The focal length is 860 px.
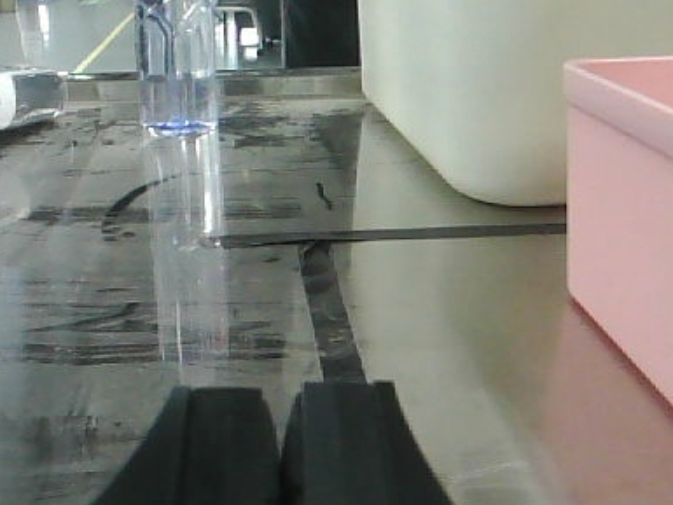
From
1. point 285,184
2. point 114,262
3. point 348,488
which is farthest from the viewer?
point 285,184

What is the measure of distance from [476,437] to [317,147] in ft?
1.16

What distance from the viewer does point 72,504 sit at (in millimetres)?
239

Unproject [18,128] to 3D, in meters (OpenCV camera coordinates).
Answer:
(-0.241, -0.094, 0.640)

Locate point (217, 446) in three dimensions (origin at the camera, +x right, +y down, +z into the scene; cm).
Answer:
(-1.3, 2.1, 9.5)

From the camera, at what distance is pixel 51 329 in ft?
1.11

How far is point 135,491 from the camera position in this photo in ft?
0.27

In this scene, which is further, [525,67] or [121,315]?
[525,67]

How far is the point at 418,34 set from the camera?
0.52 meters

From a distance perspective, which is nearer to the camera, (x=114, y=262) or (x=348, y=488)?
(x=348, y=488)

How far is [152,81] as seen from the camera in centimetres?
62.2

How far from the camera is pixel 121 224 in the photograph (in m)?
0.45

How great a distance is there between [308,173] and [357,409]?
0.45 metres

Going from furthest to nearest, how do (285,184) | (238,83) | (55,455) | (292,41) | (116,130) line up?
(292,41), (238,83), (116,130), (285,184), (55,455)

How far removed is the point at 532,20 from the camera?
0.43m

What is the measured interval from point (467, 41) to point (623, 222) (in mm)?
173

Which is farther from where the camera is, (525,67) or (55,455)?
(525,67)

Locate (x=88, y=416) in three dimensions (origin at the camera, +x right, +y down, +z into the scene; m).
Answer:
(-0.082, 0.054, 0.281)

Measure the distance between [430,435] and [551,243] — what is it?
0.599ft

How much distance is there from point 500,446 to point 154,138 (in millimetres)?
415

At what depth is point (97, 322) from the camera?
0.34 m

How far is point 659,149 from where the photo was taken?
0.28 m

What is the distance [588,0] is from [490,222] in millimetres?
119
